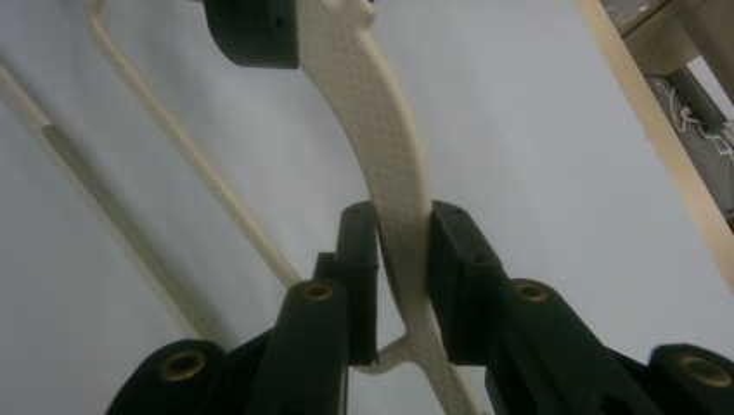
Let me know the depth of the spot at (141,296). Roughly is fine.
roughly 6 in
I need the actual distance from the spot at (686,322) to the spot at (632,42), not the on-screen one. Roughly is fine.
roughly 50 in
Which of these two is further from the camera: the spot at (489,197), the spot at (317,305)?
the spot at (489,197)
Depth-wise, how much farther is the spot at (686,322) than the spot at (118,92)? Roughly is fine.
roughly 3 in
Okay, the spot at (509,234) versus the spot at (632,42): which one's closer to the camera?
the spot at (509,234)
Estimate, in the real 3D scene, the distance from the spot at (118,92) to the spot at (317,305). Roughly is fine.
roughly 7 in
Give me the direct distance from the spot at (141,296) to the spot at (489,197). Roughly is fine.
roughly 7 in
